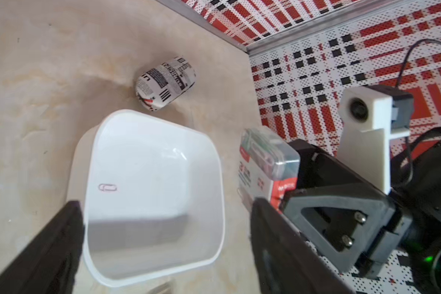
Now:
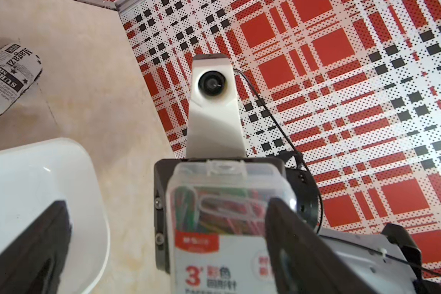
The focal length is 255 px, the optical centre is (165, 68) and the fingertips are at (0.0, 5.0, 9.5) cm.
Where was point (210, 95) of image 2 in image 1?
[357, 118]
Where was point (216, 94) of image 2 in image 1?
[363, 118]
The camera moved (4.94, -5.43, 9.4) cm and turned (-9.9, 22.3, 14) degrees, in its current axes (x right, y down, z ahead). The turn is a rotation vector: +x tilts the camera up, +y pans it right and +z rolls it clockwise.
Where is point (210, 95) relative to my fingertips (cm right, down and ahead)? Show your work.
Same point in image 1: (357, 118)
Lens distortion: small
Without the rotation = (357, 118) rotated by (9.9, -22.3, -14) degrees = (232, 40)
Parallax in y = 40 - 95 = -55 px
Pixels from centre = 40 - 68 = -28 px
Depth = (focal length * move down - pixels from centre * move ahead) / parallax = (255 * (-5.43) - (-28) * 9.4) / (-55) = (-1384.65 - (-263.2)) / (-55) = -1121.45 / (-55) = 20.4 cm
Right of the camera ~ 3.6 cm
Down from the camera ~ 2.0 cm
From the fingertips = (right, down, depth) - fingertips = (3.6, 2.0, 20.4) - (0.0, 5.0, 9.5) = (3.6, -3.0, 10.9) cm
Between the fingers? no
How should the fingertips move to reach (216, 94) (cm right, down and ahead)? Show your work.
Same point in image 1: (363, 118)
Lens distortion: small
Without the rotation = (363, 118) rotated by (9.9, -22.3, -14) degrees = (236, 39)
Parallax in y = 39 - 94 = -55 px
Pixels from centre = 39 - 68 = -29 px
Depth = (focal length * move down - pixels from centre * move ahead) / parallax = (255 * (-5.43) - (-29) * 9.4) / (-55) = (-1384.65 - (-272.6)) / (-55) = -1112.05 / (-55) = 20.2 cm
Right of the camera = (x - centre x) * depth / focal length = (216 - 165) * 20.2 / 255 = 4.0 cm
Down from the camera = (y - centre y) * depth / focal length = (94 - 68) * 20.2 / 255 = 2.1 cm
From the fingertips = (right, down, depth) - fingertips = (4.0, 2.1, 20.2) - (0.0, 5.0, 9.5) = (4.0, -2.9, 10.7) cm
Between the fingers? no
